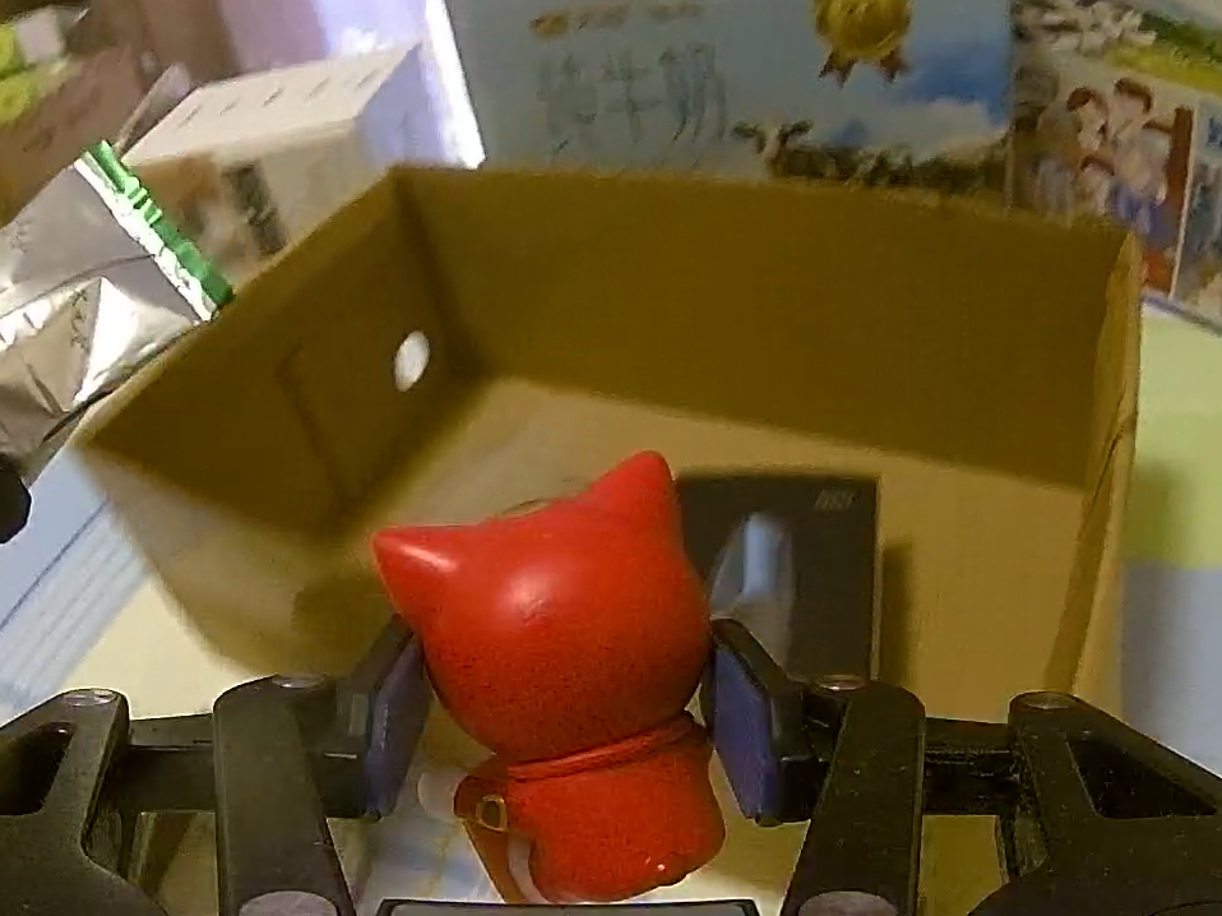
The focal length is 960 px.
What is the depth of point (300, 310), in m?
0.402
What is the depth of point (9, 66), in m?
1.210
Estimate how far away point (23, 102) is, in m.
1.223
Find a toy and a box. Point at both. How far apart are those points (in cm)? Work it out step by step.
Toy: pixel (565, 620), depth ≈ 11.2 cm
Box: pixel (834, 38), depth ≈ 40.1 cm
Gap across the image ≈ 23.1 cm
Depth gap = 40.1 - 11.2 = 28.9 cm
Distance = sqrt(gap across the image^2 + depth gap^2) = sqrt(23.1^2 + 28.9^2) = 37.0 cm
